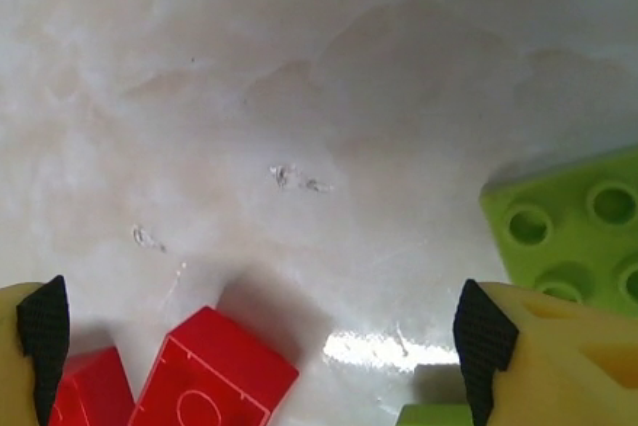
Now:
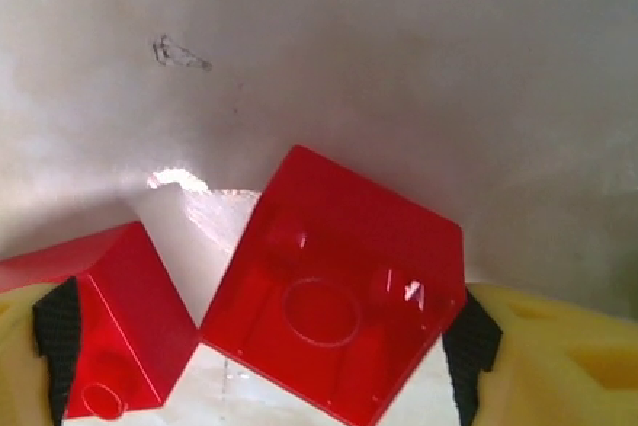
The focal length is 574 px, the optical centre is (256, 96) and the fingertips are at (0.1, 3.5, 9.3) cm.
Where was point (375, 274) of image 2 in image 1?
[232, 394]
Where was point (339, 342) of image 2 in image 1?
out of view
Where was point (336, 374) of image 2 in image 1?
out of view
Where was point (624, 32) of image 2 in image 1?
[384, 255]
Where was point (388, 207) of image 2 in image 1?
[254, 353]
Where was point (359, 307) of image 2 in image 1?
[220, 415]
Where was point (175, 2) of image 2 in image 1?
[148, 207]
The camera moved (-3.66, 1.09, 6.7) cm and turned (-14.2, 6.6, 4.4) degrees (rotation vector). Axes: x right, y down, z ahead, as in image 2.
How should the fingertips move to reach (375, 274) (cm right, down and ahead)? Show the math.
Match in image 1: (232, 394)
Lens distortion: small
Without the rotation = (232, 394) rotated by (14.2, -6.6, -4.4) degrees = (186, 236)
Parallax in x = 186 - 375 = -189 px
Pixels from centre = 186 - 256 = -70 px
Depth = (focal length * move right - pixels from centre * move ahead) / parallax = (574 * (-3.66) - (-70) * 6.7) / (-189) = (-2100.84 - (-469)) / (-189) = -1631.84 / (-189) = 8.6 cm
Right of the camera = (x - centre x) * depth / focal length = (375 - 256) * 8.6 / 574 = 1.8 cm
Down from the camera = (y - centre y) * depth / focal length = (274 - 96) * 8.6 / 574 = 2.7 cm
Offset = (right, down, depth) - fingertips = (1.8, 2.7, 8.6) - (0.1, 3.5, 9.3) = (1.7, -0.8, -0.7) cm
Would the fingertips close on that exact spot? maybe
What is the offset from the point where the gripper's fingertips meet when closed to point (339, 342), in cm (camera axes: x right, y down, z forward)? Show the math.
Match in image 1: out of view, so can't triangulate
Estimated depth ≈ 8.8 cm
Right of the camera = (x - centre x) * depth / focal length = (339 - 256) * 8.8 / 574 = 1.3 cm
Down from the camera = (y - centre y) * depth / focal length = (342 - 96) * 8.8 / 574 = 3.8 cm
Offset = (right, down, depth) - fingertips = (1.3, 3.8, 8.8) - (0.1, 3.5, 9.3) = (1.2, 0.3, -0.5) cm
Would the fingertips close on that exact spot? yes
